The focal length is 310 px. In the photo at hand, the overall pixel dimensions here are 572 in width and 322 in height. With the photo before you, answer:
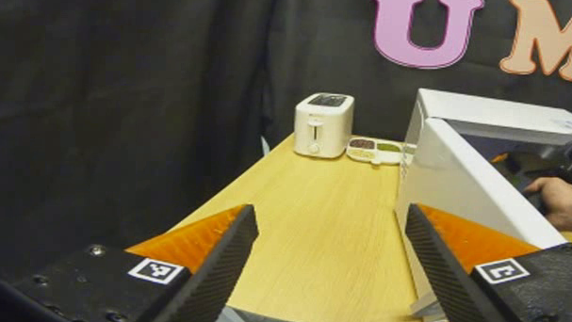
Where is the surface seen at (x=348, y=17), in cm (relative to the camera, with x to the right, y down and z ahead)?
(16.9, -45.6, 74.2)

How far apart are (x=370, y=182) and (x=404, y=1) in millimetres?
558

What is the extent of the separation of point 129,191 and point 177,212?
19.0cm

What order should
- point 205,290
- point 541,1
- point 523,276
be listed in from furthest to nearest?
point 541,1, point 205,290, point 523,276

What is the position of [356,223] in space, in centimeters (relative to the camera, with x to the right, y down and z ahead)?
(12.4, 13.4, 53.2)

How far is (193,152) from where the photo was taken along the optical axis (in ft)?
2.69

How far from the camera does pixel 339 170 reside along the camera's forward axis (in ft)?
2.41

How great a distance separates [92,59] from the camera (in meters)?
0.49

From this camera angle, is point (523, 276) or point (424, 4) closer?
point (523, 276)

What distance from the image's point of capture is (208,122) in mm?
821

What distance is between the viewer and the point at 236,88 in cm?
84.8

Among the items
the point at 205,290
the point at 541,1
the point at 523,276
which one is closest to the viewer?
the point at 523,276

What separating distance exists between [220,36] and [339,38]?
341 millimetres

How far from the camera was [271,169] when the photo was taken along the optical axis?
0.71 metres

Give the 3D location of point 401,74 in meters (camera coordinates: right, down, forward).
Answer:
(0.327, -0.270, 0.770)

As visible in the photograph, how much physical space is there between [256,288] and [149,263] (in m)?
0.33

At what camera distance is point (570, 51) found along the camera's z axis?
514 millimetres

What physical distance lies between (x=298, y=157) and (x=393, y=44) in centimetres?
44.0

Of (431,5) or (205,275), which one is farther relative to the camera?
(431,5)

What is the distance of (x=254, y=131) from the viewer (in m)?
0.99

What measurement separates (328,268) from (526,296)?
0.39 metres

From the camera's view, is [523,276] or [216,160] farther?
[216,160]

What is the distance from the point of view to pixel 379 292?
0.37m
